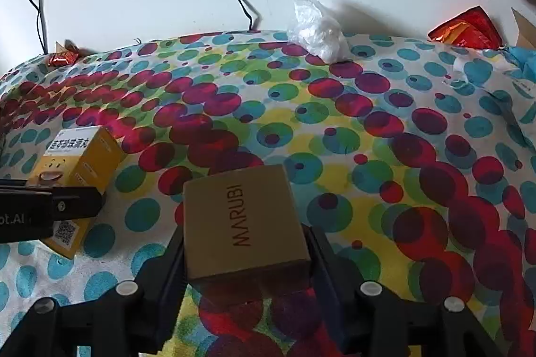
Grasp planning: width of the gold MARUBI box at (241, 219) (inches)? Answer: about 1.6 inches
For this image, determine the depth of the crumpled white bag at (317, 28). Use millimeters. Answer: about 227 millimeters
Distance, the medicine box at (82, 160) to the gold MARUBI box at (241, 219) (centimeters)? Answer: about 11.4 centimeters
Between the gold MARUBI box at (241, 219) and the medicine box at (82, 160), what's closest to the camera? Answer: the gold MARUBI box
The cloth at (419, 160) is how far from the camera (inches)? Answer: about 6.1 inches
